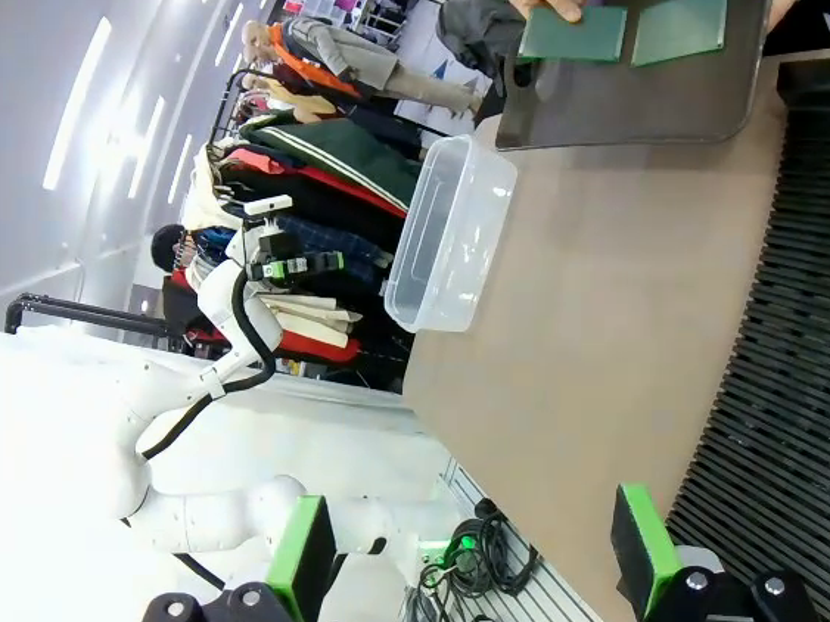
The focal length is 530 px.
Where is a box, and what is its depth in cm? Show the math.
Pixel: (448, 229)
Edge pixels: (421, 328), (479, 143)
Apparent size = sqrt((479 - 421)^2 + (328 - 143)^2) = 194 px
Actual size: about 30.1 cm
Distance = focal length * actual size / apparent size = 530 * 30.1 / 194 = 82.2 cm
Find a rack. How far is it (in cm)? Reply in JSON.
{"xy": [817, 354], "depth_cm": 32.9}
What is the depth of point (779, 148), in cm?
40.0
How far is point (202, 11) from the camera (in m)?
4.535
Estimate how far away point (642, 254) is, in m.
0.552
